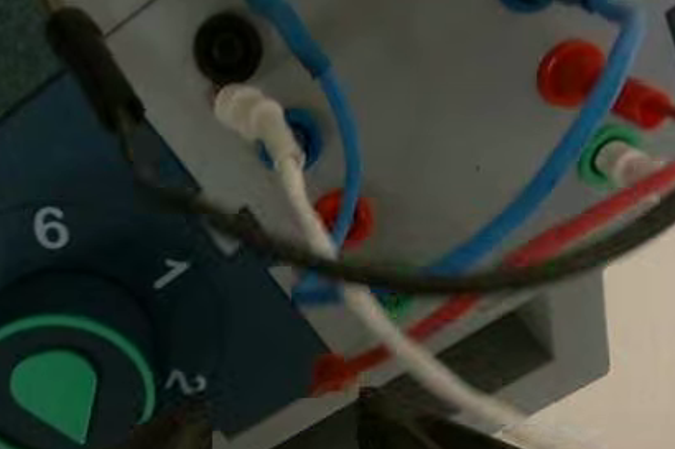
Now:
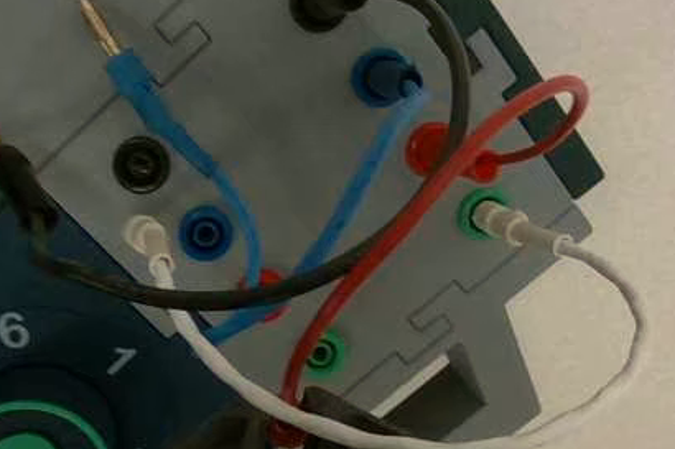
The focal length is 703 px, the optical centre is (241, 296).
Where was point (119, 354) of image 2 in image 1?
[169, 267]
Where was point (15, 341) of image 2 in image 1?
[52, 241]
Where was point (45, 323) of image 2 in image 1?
[88, 223]
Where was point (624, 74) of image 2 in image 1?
out of view
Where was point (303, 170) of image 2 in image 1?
[416, 78]
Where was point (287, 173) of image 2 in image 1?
[397, 79]
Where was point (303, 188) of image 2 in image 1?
[412, 100]
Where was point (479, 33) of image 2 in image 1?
out of view
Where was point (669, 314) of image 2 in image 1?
out of view
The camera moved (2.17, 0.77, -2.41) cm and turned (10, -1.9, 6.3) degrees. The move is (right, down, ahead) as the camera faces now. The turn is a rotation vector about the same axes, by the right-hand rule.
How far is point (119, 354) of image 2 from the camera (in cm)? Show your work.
Match in image 1: (169, 267)
Lens distortion: small
Corrected for the turn = (169, 267) rotated by (-10, 1.9, -6.3) degrees = (196, 397)
Shift in x = 196 - 119 = 77 px
Pixels from centre = 196 - 241 = -45 px
Depth = (focal length * move right - pixels from centre * move ahead) / shift = (703 * 2.17 - (-45) * (-2.41)) / 77 = (1525.51 - 108.45) / 77 = 1417.06 / 77 = 18.4 cm
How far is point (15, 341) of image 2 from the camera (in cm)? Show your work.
Match in image 1: (52, 241)
Lens distortion: small
Corrected for the turn = (52, 241) rotated by (-10, 1.9, -6.3) degrees = (78, 383)
Shift in x = 78 - 15 = 63 px
Pixels from centre = 78 - 241 = -163 px
Depth = (focal length * move right - pixels from centre * move ahead) / shift = (703 * 2.17 - (-163) * (-2.41)) / 63 = (1525.51 - 392.83) / 63 = 1132.68 / 63 = 18.0 cm
